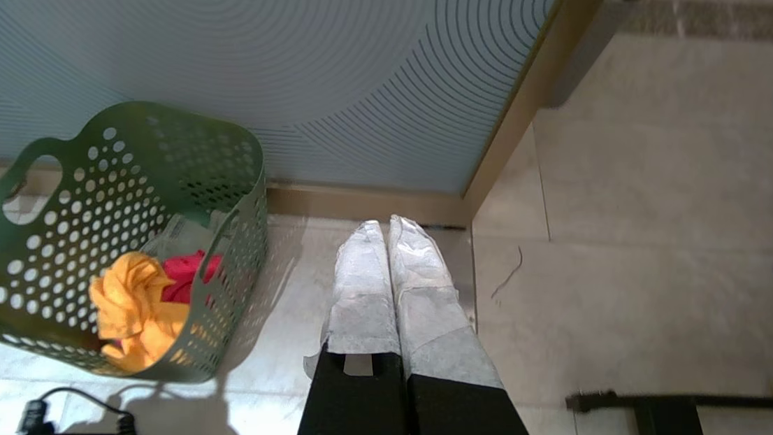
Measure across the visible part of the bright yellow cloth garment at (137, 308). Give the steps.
Physical size: about 14.6 cm
Edges: (103, 338), (172, 279)
Apparent size = sqrt((172 - 103)^2 + (338 - 279)^2) = 91 px
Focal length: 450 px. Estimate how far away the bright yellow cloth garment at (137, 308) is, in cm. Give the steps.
Depth = focal length * physical size / apparent size = 450 * 14.6 / 91 = 72.2 cm
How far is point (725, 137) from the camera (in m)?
1.114
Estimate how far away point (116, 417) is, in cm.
80.5
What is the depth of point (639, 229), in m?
0.994
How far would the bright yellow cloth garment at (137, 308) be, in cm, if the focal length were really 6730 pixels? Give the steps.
Depth = focal length * physical size / apparent size = 6730 * 14.6 / 91 = 1079.8 cm
